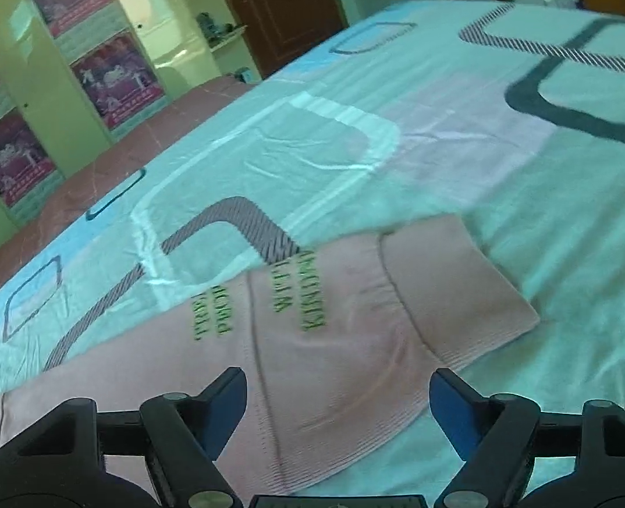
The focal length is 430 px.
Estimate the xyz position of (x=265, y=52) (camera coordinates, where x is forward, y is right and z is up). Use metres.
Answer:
(2.877, -0.350, 1.443)

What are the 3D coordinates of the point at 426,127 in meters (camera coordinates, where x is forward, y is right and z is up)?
(0.319, 0.087, 0.099)

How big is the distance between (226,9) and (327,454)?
10.086 ft

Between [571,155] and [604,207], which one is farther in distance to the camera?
[571,155]

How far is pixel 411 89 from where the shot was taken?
37.5cm

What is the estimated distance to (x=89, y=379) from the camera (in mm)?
280

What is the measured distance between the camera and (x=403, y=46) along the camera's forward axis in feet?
1.506

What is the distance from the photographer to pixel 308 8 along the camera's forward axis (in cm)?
288.6

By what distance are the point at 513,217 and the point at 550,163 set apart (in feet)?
0.175

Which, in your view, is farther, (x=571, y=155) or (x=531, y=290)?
(x=571, y=155)

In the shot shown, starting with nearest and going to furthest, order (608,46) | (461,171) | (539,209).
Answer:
(539,209), (461,171), (608,46)

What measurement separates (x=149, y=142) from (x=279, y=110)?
118.8cm

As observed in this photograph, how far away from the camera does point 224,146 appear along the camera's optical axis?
1.512 feet

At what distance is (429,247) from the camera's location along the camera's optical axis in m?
0.232

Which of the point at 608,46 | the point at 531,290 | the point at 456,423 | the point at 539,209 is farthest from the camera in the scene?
the point at 608,46

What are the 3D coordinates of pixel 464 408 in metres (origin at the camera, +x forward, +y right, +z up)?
(0.094, 0.036, -0.036)

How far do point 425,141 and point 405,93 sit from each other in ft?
0.304

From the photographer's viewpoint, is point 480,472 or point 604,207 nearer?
point 480,472

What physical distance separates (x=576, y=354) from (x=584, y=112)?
19.3 centimetres

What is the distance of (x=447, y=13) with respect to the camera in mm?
490

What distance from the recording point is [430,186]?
0.268 m

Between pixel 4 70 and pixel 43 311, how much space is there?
2.221 metres

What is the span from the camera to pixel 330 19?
9.885 ft
